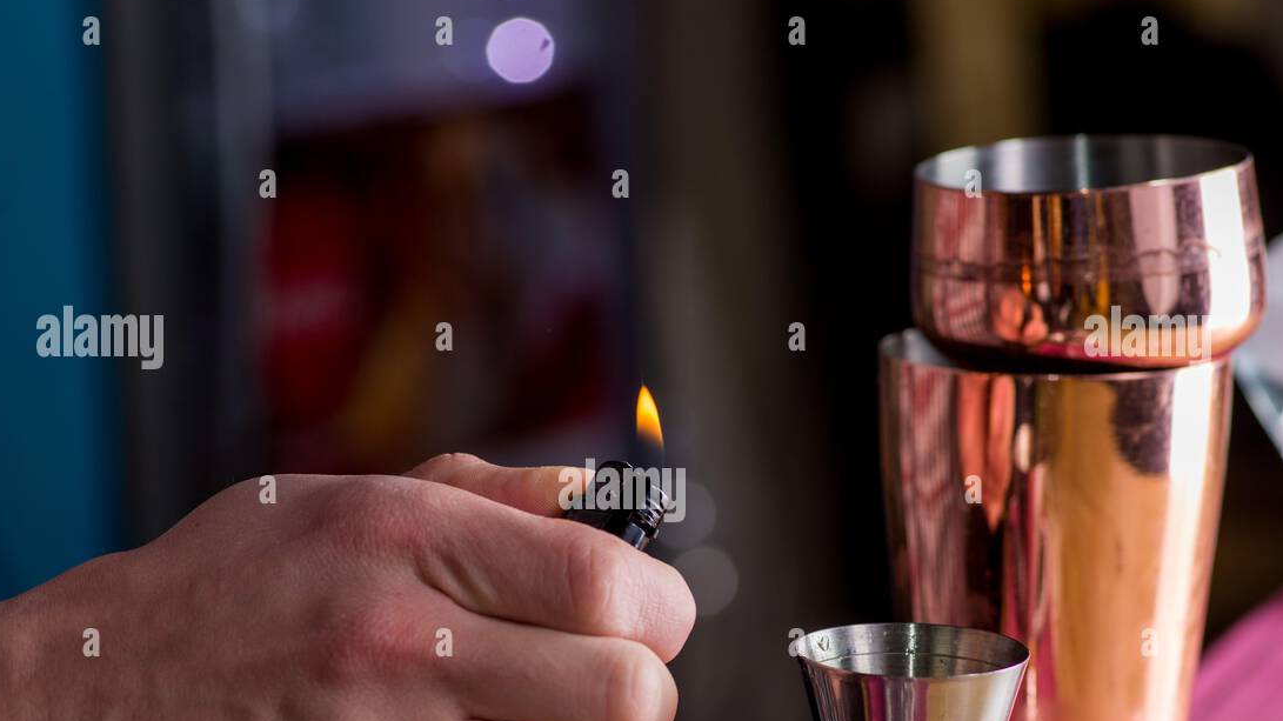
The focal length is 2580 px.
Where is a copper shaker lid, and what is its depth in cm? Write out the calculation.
Position in the image: (1089, 248)
Edges: (914, 246), (1263, 248)
Apparent size = sqrt((1263 - 914)**2 + (248 - 246)**2) = 349 px
Physical size ~ 8.3 cm
Depth = focal length * physical size / apparent size = 2580 * 8.3 / 349 = 61.4 cm
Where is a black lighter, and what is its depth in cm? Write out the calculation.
Position in the image: (623, 505)
Edges: (589, 487), (662, 522)
Apparent size = sqrt((662 - 589)**2 + (522 - 487)**2) = 81 px
Physical size ~ 1.8 cm
Depth = focal length * physical size / apparent size = 2580 * 1.8 / 81 = 57.3 cm
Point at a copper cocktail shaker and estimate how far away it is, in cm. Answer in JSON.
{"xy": [1070, 511], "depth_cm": 62.6}
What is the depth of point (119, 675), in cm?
59.2
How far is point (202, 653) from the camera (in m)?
0.585
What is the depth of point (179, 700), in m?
0.586
